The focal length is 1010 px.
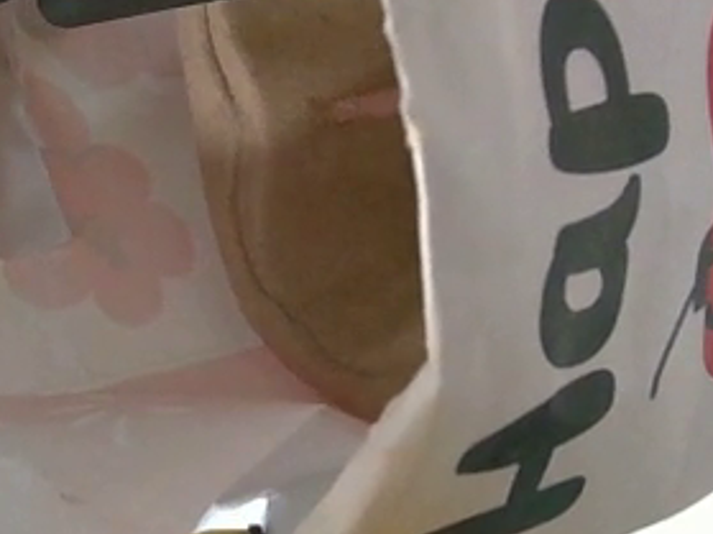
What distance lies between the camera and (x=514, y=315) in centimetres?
7.0

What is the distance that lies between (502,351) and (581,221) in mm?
11

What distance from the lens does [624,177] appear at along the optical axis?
0.08 meters

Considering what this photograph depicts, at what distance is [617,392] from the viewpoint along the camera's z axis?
0.267ft

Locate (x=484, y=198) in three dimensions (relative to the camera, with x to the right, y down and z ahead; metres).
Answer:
(0.008, -0.005, 0.067)

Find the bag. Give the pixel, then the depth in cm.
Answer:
(693, 72), 8.4 cm

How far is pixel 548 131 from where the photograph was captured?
70 mm

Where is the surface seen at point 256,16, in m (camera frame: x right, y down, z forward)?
(-0.017, -0.044, 0.173)

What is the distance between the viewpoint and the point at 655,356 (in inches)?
3.32

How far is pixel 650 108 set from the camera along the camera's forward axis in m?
0.08

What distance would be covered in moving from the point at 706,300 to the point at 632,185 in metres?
0.02

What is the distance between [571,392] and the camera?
77 mm

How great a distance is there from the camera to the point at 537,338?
2.84 inches

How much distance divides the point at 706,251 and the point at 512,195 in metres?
0.03

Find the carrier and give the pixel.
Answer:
[318,203]
